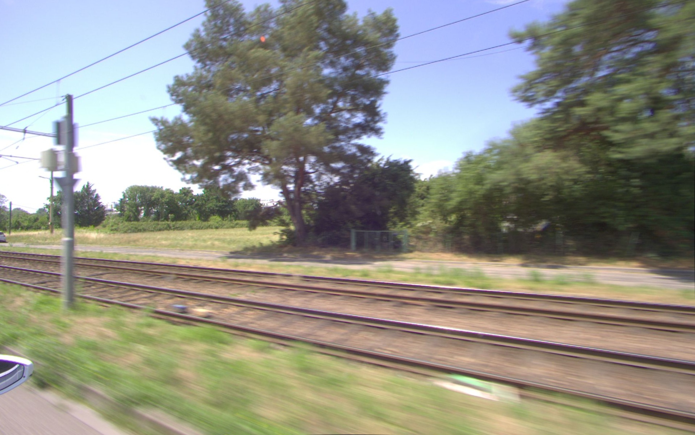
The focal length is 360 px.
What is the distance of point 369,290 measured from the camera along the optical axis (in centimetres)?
982

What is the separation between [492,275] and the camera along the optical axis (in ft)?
40.7

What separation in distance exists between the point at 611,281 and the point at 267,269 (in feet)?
38.1

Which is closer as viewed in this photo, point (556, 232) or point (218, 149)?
point (556, 232)

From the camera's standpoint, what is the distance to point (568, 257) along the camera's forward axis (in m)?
15.8

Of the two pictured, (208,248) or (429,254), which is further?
(208,248)

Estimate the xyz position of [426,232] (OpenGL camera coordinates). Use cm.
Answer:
(455, -47, -2051)

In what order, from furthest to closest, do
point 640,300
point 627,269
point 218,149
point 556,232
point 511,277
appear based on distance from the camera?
point 218,149 > point 556,232 > point 627,269 > point 511,277 > point 640,300

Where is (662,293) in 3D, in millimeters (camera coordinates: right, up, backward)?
(7228, -1519, -8163)

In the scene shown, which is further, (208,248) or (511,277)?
(208,248)

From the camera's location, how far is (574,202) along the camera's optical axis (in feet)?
53.6

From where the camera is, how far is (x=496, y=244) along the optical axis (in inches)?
713

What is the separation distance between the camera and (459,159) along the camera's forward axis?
18750mm

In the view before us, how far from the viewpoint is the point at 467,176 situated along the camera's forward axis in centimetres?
1650

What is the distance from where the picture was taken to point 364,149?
22588mm

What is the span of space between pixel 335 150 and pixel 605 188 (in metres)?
14.4

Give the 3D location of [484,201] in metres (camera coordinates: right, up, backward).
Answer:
(6.54, 1.03, -17.07)

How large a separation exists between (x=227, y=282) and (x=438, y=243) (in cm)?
1219

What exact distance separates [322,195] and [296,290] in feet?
38.0

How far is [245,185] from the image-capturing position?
20.7 m

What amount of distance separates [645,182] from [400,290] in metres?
11.3

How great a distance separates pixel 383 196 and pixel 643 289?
15.8 m

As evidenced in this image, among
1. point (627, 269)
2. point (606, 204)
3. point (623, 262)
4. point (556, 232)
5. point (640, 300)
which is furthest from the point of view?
point (556, 232)
